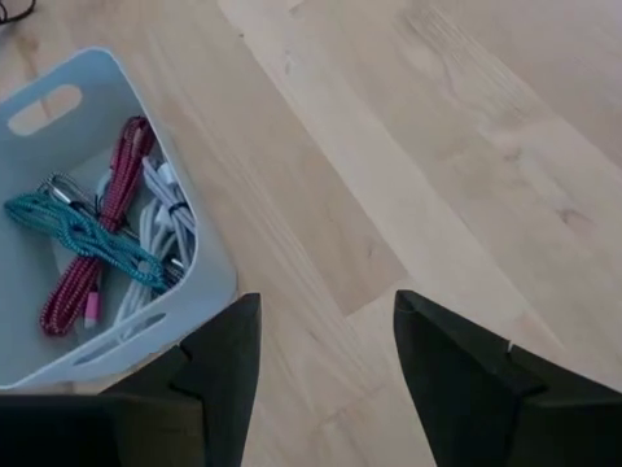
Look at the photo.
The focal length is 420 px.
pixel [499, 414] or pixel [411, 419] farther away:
pixel [411, 419]
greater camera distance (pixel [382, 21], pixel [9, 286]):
pixel [382, 21]
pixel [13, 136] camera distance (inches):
11.8
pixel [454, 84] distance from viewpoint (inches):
12.2
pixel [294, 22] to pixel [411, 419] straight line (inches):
12.6
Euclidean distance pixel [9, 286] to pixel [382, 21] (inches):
13.3
